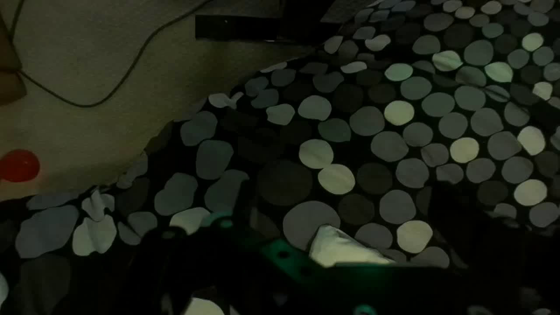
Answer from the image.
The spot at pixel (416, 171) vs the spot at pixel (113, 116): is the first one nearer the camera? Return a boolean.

true

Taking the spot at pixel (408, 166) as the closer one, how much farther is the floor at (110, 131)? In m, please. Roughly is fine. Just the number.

0.72

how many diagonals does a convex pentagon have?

A convex pentagon has five diagonals.

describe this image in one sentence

A dim view of dark fabric covered in grey, white and pale green dots, with a pale floor at upper left that has a thin cable and a red round object on it, and dark gripper parts along the bottom.

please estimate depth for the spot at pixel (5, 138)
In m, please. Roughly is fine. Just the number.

1.19

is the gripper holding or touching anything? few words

Unclear, maybe a whitish object near it

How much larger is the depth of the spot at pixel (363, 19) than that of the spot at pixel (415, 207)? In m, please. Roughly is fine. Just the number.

0.09

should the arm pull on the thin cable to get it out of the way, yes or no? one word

No

